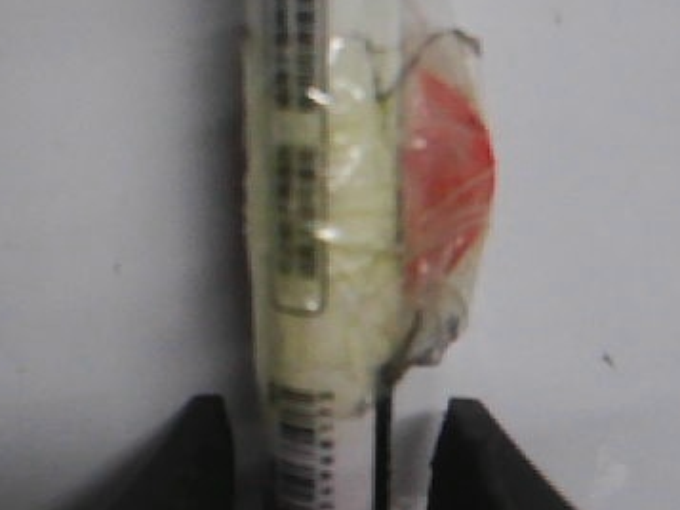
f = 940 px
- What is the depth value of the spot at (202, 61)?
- Approximately 10.3 cm.
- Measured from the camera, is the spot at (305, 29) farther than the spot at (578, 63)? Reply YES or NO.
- NO.
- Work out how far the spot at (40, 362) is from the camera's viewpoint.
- Approximately 11.3 cm.
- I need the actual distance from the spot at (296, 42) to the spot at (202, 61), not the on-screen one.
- Approximately 2.4 cm.
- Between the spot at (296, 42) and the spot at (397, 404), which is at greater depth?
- The spot at (397, 404).
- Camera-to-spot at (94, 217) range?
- Approximately 10.7 cm.
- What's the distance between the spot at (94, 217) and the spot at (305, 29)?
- Approximately 3.9 cm.
